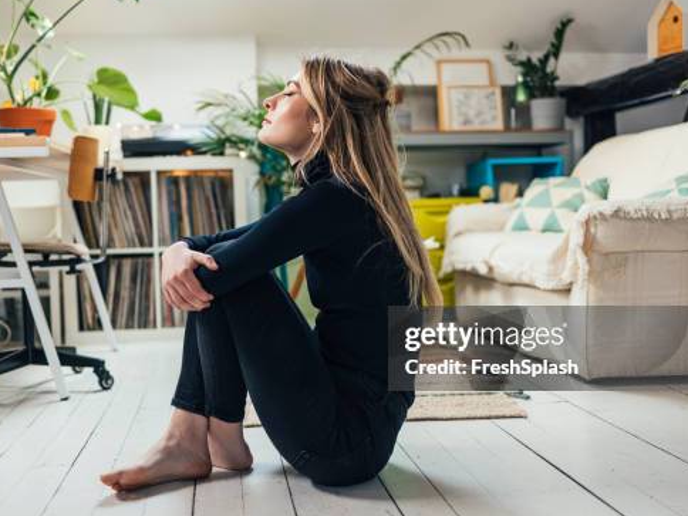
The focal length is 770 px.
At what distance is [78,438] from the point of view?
1.83 metres

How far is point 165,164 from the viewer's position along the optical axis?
354 centimetres

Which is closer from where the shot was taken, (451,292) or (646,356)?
(646,356)

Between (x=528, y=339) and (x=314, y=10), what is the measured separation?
216cm

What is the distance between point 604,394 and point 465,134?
7.33ft

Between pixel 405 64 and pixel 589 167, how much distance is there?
1.18 m

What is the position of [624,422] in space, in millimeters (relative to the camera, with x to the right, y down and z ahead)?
(685, 402, 1913)

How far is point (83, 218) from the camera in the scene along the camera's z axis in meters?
3.51

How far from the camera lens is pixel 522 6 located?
13.5 ft

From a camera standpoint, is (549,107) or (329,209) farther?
(549,107)

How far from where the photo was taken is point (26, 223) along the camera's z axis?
3670 mm

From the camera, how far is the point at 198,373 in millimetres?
1400

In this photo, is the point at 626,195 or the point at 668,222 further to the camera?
the point at 626,195

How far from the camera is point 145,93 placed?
155 inches

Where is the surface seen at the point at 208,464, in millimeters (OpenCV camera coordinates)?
(-258, 392, 1455)

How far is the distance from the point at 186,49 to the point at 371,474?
3.08 metres

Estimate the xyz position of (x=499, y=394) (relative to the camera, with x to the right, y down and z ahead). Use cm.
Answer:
(45, 39, 223)

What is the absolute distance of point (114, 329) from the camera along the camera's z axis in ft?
11.6

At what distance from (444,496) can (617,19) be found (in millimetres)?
3624

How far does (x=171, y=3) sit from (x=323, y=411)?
9.92 feet

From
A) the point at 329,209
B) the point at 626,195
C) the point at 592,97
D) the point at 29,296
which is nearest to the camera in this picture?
the point at 329,209

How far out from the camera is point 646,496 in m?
1.38

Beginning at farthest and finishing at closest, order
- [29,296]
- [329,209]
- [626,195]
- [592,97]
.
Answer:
[592,97] → [626,195] → [29,296] → [329,209]
